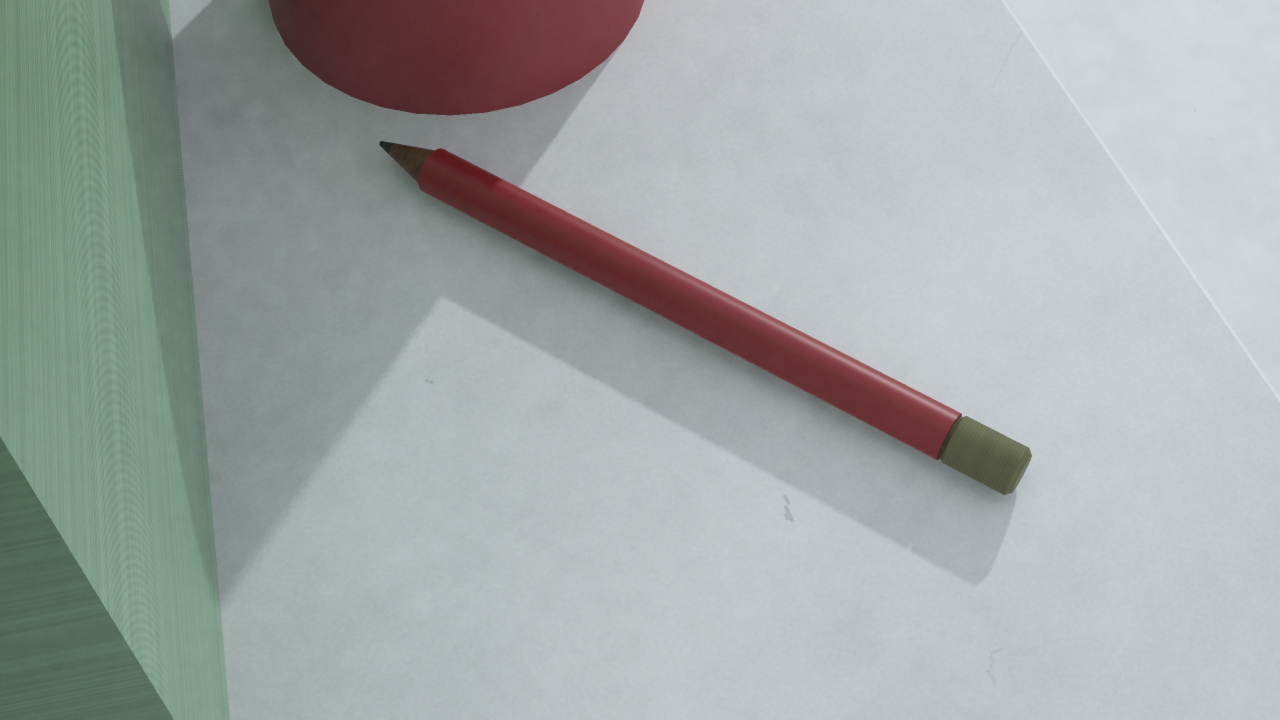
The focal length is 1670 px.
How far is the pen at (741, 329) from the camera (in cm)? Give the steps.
Real size ≈ 14.5 cm
Endpoints: (379, 144), (1023, 474)
Size in pixels = √((1023 - 379)² + (474 - 144)²) = 724 px
Distance from the camera = focal length × real size / size in pixels = 1670 × 14.5 / 724 = 33.4 cm
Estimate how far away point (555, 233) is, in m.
0.324
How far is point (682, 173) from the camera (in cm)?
34.4
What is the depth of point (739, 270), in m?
0.330
